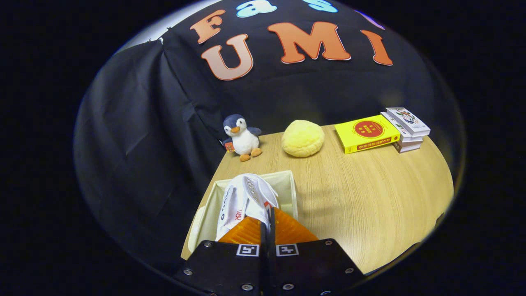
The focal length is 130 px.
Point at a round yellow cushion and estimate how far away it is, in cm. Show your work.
Position in the image: (303, 138)
Edges: (284, 131), (321, 147)
Apparent span = sqrt((321 - 284)**2 + (147 - 131)**2) = 40 px
Actual span ~ 15.3 cm
Depth = focal length * actual span / apparent span = 130 * 15.3 / 40 = 49.7 cm
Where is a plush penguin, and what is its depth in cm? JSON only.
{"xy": [243, 137], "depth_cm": 56.8}
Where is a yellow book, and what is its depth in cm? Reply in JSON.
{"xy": [366, 132], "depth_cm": 43.7}
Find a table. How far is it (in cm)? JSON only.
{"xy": [370, 197], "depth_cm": 29.6}
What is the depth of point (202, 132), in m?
0.861
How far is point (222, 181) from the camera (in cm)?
30.6
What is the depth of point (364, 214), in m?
0.264
